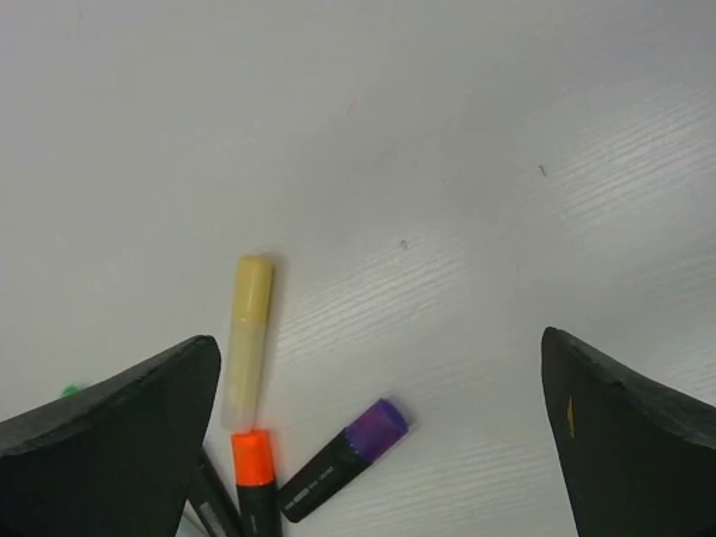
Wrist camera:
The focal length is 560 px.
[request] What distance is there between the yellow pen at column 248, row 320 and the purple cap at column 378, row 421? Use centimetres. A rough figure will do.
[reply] 11cm.
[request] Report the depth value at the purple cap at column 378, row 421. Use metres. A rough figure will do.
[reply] 0.33m.
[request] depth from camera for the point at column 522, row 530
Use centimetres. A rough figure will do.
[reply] 31cm.
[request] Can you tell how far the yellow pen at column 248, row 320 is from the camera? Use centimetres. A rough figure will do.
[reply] 36cm.
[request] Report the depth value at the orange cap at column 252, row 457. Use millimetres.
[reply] 369mm.
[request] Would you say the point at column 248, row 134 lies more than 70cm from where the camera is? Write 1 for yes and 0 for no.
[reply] 0
